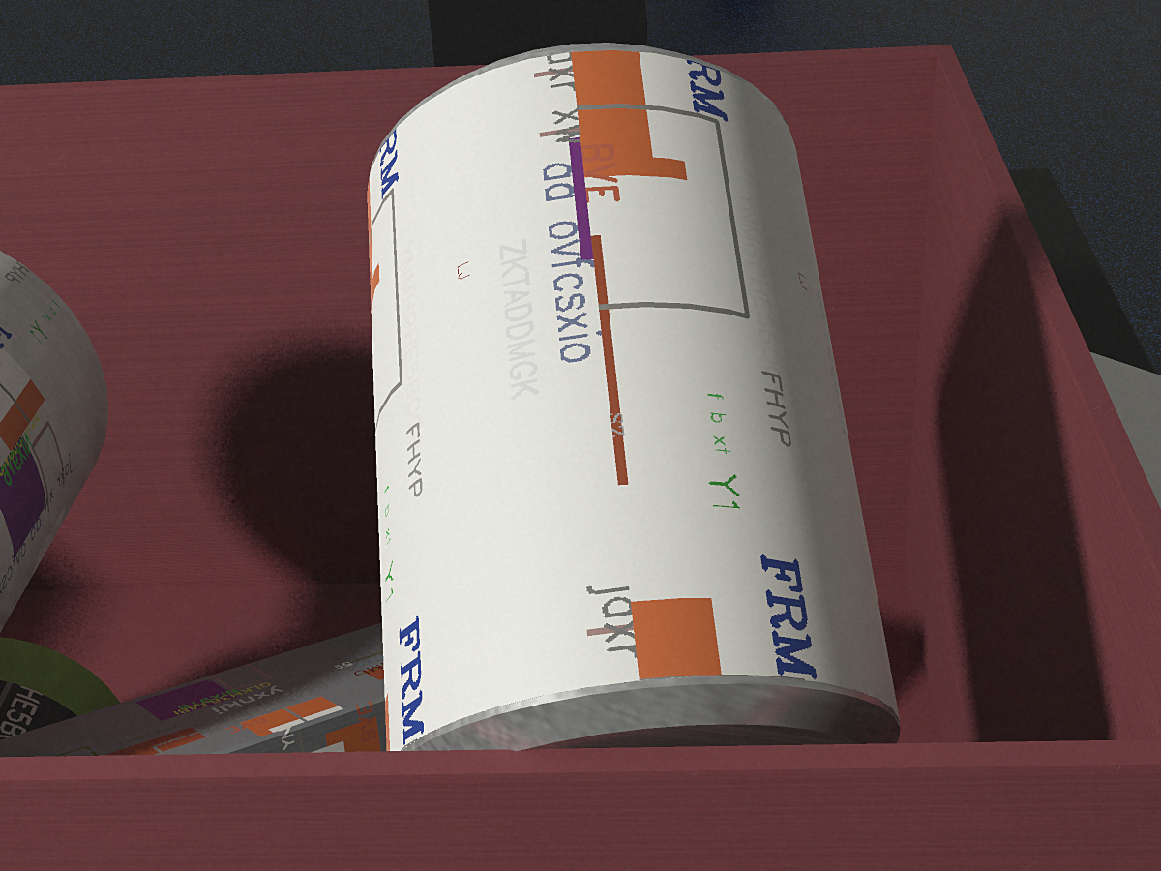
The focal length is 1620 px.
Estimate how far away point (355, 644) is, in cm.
37.2
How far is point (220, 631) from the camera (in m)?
0.498
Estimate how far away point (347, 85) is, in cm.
42.4
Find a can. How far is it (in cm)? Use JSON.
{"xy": [611, 421], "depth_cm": 21.8}
